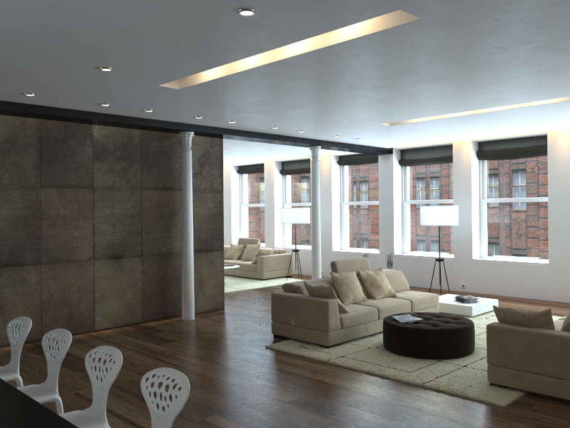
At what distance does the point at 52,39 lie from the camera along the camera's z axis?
4.20 metres

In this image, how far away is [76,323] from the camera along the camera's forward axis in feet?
24.7

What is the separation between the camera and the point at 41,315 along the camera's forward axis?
7209mm

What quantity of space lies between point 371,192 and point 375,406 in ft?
28.3

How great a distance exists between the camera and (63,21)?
3806 mm

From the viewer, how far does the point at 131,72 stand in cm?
519

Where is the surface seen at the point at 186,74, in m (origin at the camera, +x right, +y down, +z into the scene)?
(-0.95, -1.35, 5.30)

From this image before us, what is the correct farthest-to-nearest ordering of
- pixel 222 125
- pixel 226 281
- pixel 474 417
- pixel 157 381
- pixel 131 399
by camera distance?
pixel 226 281
pixel 222 125
pixel 131 399
pixel 474 417
pixel 157 381

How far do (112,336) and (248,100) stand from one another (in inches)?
143

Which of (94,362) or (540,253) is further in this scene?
(540,253)

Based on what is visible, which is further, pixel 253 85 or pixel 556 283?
pixel 556 283

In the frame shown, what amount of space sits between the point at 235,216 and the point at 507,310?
38.5 feet

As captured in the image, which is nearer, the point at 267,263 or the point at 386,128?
the point at 386,128

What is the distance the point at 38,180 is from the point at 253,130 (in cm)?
339

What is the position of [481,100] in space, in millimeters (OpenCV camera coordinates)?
(2423, -1396, 6702)

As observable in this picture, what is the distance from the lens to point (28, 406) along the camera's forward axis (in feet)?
8.83

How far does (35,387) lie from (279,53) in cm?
328

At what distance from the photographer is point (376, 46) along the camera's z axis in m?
4.44

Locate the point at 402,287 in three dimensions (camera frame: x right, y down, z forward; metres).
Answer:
(1.83, 1.14, 8.54)

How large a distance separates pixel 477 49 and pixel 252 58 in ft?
6.52

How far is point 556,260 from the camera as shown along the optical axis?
379 inches

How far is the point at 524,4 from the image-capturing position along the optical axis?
11.6 feet

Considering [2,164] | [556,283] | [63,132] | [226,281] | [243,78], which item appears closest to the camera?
[243,78]
